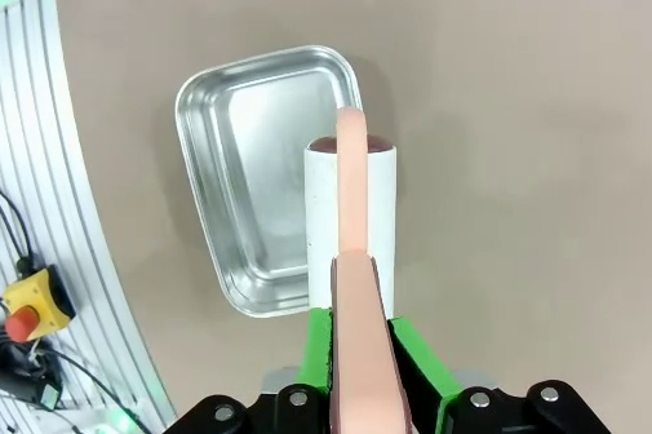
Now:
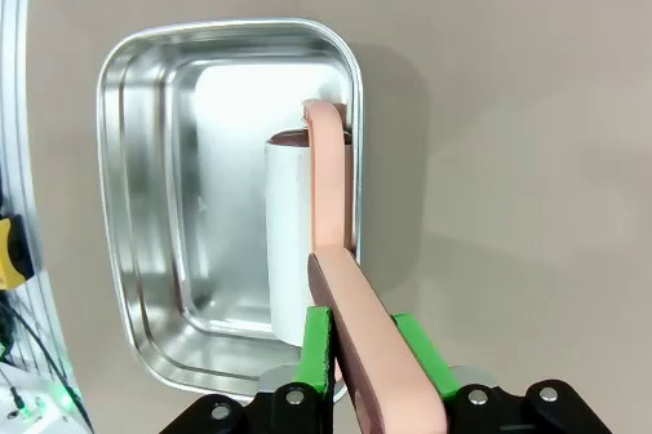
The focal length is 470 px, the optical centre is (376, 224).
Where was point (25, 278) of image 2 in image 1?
[69, 318]
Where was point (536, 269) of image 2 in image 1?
[484, 175]
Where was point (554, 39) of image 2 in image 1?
[459, 25]
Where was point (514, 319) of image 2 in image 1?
[480, 213]
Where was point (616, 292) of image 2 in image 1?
[544, 179]
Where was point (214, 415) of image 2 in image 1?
on the gripper
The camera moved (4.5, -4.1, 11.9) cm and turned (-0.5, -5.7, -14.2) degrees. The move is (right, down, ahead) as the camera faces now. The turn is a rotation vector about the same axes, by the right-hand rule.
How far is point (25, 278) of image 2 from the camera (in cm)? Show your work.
Match in image 1: (69, 318)
Lens distortion: too large to triangulate
Depth ≈ 44.7 cm
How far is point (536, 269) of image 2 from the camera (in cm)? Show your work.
Match in image 1: (484, 175)
Lens distortion: too large to triangulate
Depth ≈ 25.3 cm
